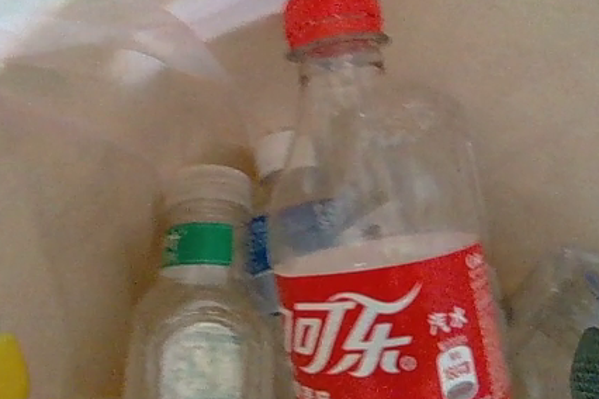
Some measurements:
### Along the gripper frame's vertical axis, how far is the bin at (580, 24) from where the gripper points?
up: 0.033 m

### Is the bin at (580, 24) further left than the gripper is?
no

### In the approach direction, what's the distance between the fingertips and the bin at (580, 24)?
0.103 m

